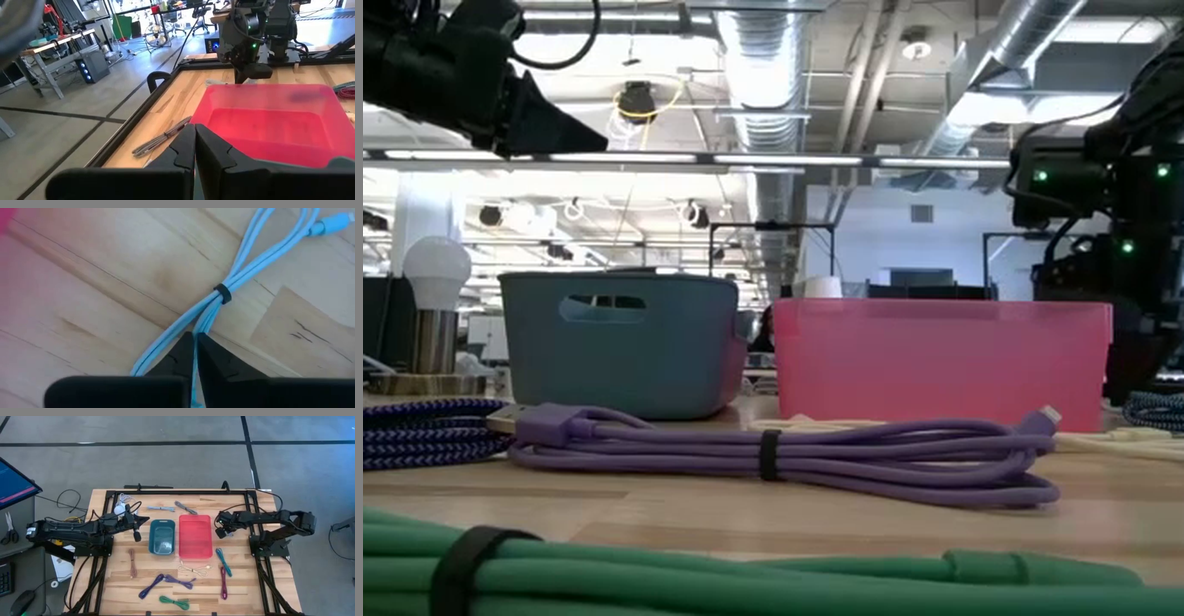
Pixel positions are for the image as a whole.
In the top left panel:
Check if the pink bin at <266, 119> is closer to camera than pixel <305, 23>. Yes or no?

Yes

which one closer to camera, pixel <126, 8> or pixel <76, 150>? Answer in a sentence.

Of the two, pixel <126, 8> and pixel <76, 150>, the one nearest the camera is pixel <76, 150>.

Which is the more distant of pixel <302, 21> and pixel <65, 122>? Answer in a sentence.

In this photo, of pixel <302, 21> and pixel <65, 122>, the more distant one is pixel <302, 21>.

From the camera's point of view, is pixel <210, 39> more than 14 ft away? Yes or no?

No

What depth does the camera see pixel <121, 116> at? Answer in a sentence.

Pixel <121, 116> appears at a camera distance of 7.8 ft.

